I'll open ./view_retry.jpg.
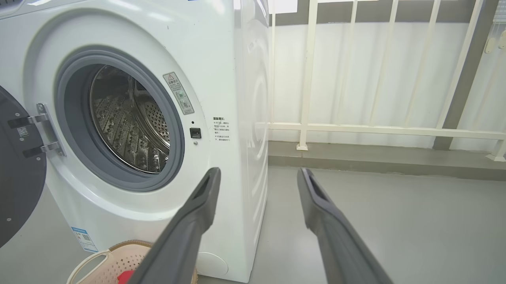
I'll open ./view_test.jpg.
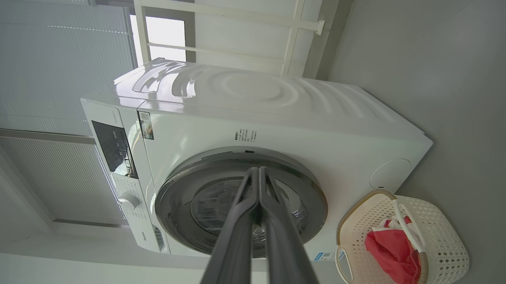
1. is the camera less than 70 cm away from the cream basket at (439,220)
Yes.
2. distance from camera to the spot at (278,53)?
About 115.5 cm.
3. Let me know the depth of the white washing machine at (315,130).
About 40.9 cm.
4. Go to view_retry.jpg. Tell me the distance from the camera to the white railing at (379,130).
About 111.6 cm.
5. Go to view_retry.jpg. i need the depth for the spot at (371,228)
About 72.8 cm.
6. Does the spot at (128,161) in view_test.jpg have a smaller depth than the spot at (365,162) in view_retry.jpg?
Yes.
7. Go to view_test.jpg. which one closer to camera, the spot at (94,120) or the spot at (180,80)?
The spot at (94,120).
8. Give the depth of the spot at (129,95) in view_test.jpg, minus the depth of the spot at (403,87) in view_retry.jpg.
-69.0 cm.
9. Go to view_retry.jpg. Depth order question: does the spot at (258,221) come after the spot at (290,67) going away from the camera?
No.
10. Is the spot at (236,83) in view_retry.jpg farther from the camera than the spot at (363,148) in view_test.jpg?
No.
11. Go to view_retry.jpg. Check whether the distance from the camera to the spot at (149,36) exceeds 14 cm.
Yes.
